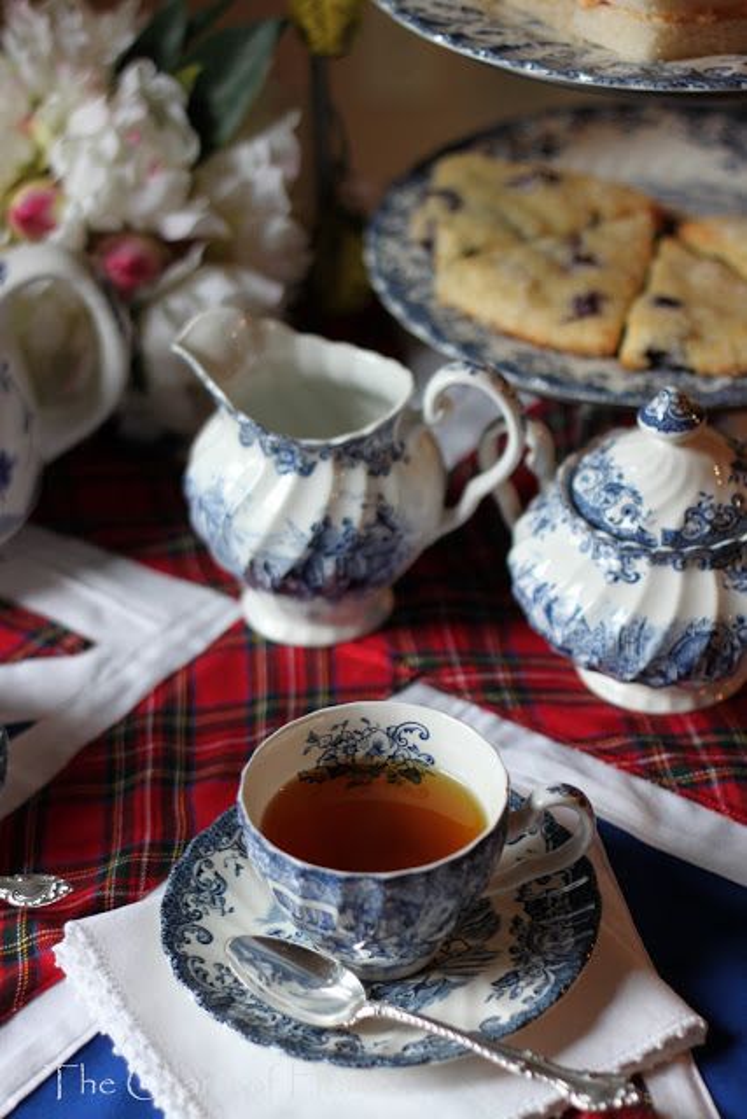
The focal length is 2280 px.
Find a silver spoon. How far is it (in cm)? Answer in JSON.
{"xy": [349, 1006], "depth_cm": 69.7}
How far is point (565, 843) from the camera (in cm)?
73.6
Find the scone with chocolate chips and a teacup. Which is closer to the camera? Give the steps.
Scone with chocolate chips: pixel (513, 203), depth ≈ 102.7 cm
Teacup: pixel (382, 768), depth ≈ 74.7 cm
Compare the depths: 74.7 < 102.7
Closer: teacup
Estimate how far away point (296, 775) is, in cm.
74.1
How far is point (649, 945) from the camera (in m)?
0.758
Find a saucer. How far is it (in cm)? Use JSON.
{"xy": [448, 990], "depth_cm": 71.0}
